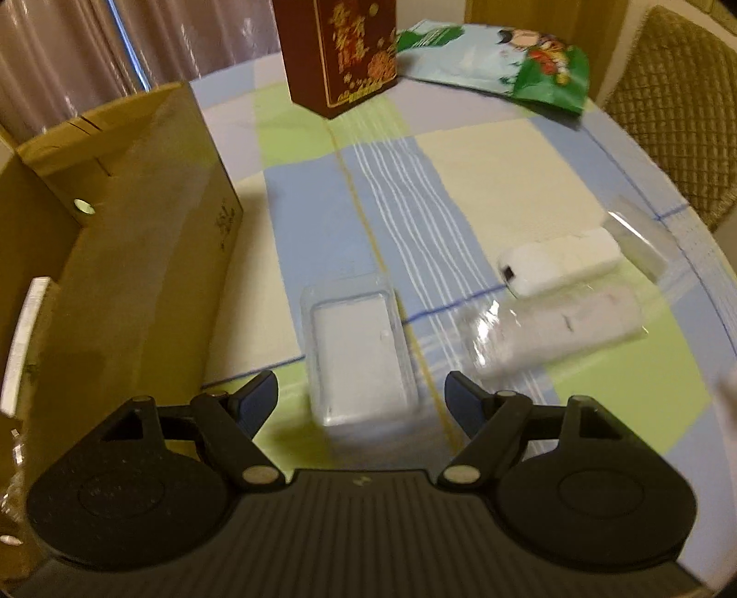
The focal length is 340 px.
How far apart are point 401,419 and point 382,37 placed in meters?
0.347

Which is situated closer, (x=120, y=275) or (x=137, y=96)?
(x=120, y=275)

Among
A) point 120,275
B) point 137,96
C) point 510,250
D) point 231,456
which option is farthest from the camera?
point 510,250

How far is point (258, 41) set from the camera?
102.8 cm

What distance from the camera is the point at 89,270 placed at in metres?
0.102

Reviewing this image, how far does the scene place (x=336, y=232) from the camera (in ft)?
0.830

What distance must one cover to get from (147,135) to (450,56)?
0.359 meters

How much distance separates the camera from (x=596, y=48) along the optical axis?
0.545 m

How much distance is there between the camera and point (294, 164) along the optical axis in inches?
11.41

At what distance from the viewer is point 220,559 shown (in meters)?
0.037

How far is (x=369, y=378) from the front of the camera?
203 mm

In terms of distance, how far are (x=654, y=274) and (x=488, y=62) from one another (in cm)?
29.0

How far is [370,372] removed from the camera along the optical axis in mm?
204

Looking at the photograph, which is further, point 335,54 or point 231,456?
point 335,54

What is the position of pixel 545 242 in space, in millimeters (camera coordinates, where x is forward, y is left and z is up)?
(225, -135, 37)

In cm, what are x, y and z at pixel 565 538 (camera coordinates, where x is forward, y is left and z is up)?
(3.7, -3.3, -4.0)

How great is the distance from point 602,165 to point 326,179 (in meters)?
0.292

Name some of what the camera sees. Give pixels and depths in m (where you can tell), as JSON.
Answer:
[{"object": "clear plastic tray", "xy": [359, 354]}, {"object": "white box", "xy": [558, 267], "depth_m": 0.215}, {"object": "cardboard box", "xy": [115, 258], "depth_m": 0.119}, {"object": "clear lid", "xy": [640, 239]}, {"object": "plastic wrapper", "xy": [562, 327], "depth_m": 0.193}]
